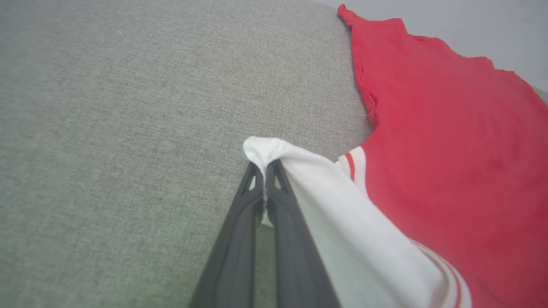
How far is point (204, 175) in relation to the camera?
128 mm

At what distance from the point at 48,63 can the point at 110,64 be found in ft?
0.150

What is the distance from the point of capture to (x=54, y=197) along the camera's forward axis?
10.6 centimetres

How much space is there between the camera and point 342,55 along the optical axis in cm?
23.1

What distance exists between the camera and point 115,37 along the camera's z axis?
0.576ft

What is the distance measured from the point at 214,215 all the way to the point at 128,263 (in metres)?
0.047

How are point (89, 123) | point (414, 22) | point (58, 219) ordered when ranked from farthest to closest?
point (414, 22) → point (89, 123) → point (58, 219)

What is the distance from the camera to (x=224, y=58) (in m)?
0.185

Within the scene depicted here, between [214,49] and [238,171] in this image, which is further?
[214,49]

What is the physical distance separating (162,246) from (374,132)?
164mm

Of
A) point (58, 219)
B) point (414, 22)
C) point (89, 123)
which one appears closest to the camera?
point (58, 219)

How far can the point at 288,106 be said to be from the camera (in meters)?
0.170

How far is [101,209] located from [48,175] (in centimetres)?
3.8

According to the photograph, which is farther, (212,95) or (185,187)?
(212,95)

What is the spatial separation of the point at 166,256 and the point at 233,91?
0.119m

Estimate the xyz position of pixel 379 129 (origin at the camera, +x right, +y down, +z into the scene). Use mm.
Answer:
(85, -14, 168)

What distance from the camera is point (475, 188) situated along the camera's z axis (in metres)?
0.160

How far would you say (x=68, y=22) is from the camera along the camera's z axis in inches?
7.04

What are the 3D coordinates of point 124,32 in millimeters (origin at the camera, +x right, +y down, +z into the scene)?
(-133, -103, 181)

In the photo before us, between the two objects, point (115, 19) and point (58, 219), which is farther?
point (115, 19)

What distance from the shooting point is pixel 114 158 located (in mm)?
122

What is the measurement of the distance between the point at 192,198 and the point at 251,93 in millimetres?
92

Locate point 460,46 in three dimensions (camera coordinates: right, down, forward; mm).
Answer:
(491, -266, 526)
